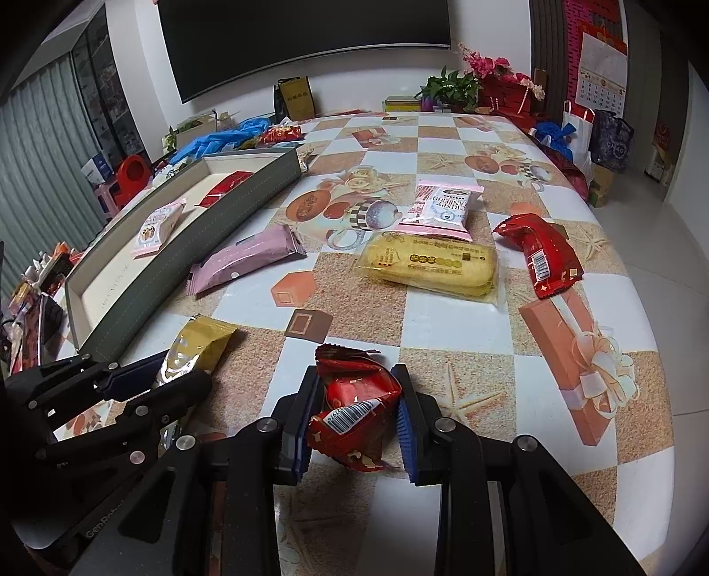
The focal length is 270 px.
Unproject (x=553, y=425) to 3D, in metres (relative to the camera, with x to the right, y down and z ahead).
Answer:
(0.092, 0.057, 0.094)

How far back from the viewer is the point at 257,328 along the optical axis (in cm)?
15.3

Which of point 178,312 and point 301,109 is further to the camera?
point 301,109

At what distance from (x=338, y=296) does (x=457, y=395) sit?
0.283 feet

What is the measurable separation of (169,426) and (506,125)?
1.835ft

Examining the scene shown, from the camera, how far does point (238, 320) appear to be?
0.16 m

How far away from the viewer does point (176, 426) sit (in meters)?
0.11

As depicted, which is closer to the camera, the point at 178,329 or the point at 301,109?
the point at 178,329

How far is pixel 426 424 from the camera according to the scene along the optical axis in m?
0.08

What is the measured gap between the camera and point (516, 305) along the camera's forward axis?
0.14m

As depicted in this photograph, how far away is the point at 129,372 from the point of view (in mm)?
105

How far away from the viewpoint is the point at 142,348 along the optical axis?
15.4 centimetres

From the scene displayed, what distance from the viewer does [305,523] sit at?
0.09 meters

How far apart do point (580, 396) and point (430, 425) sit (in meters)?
0.09

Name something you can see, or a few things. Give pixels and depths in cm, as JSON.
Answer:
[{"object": "crumpled red snack packet", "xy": [355, 389], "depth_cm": 9.9}, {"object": "pink-white crisp packet", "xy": [442, 207], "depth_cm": 17.3}, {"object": "yellow cake packet", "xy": [430, 265], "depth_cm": 14.7}]

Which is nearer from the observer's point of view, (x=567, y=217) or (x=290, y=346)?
(x=290, y=346)

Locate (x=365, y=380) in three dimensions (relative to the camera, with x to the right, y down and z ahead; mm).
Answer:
(3, 29, 100)
